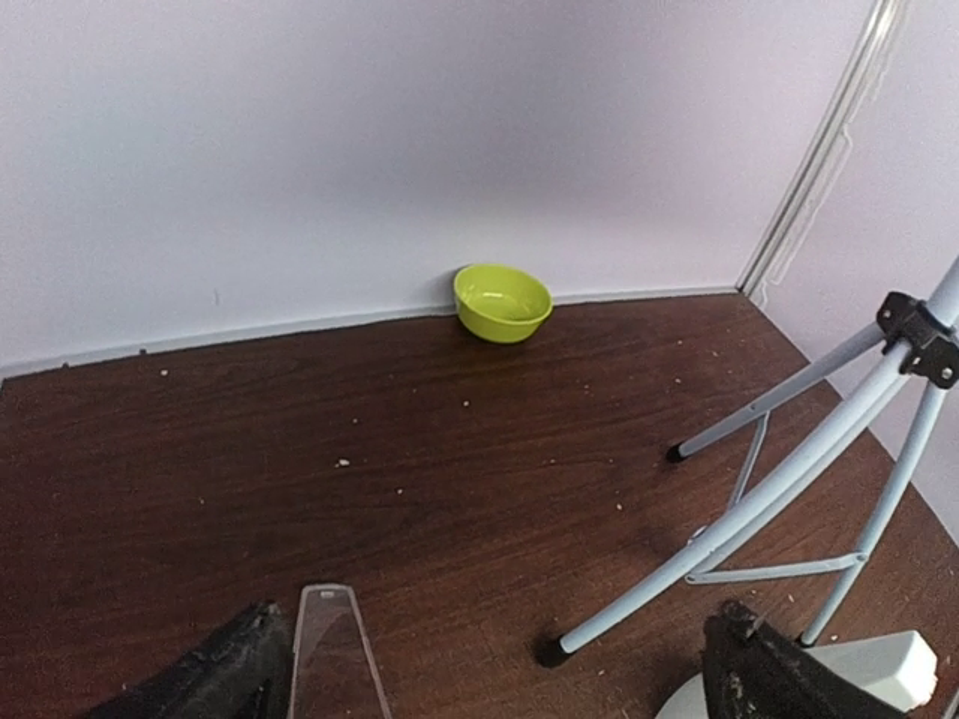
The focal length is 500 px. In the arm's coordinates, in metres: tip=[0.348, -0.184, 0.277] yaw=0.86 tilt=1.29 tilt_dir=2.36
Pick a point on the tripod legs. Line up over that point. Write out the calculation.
Tripod legs: pixel (719, 531)
Going straight down, the gripper lands: below the picture
Offset right in the picture ≈ 0.150 m
Offset up in the picture ≈ 0.099 m
Picture right, in the arm's axes = (cos(yaw), sin(yaw)) = (cos(0.86), sin(0.86)) = (0.652, 0.758)
Picture up, in the arm's axes = (-sin(yaw), cos(yaw)) = (-0.758, 0.652)
Move = offset right × picture right + offset up × picture up = 0.150 × (0.652, 0.758) + 0.099 × (-0.758, 0.652) = (0.023, 0.178) m
Target = tip + move = (0.348, -0.184) + (0.023, 0.178) = (0.371, -0.006) m
Length of the move = √(0.023² + 0.178²) = 0.179 m
Already lined up (within 0.02 m)? 0.179 ≥ 0.02, so no
